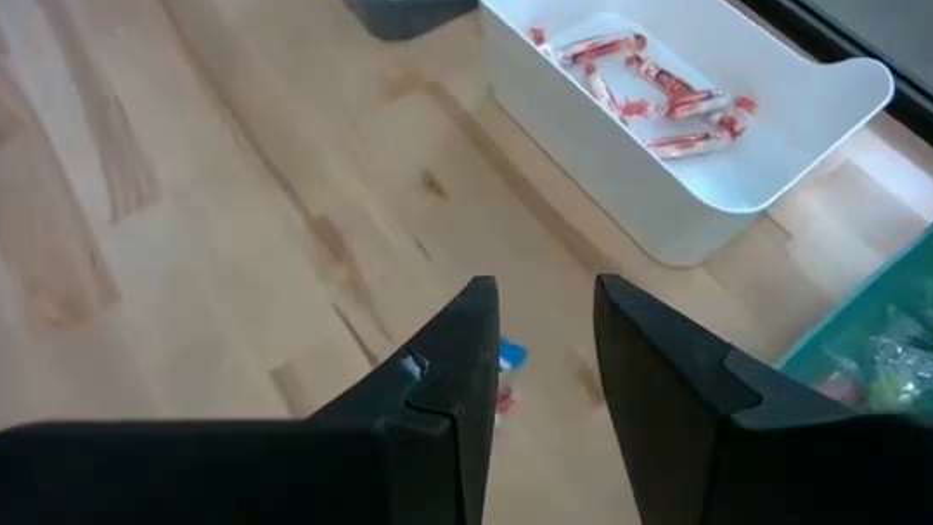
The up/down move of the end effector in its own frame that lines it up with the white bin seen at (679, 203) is 0.03 m down.
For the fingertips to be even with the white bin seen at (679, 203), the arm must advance 0.14 m.
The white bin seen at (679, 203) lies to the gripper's right.
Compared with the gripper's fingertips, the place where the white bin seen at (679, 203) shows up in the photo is higher.
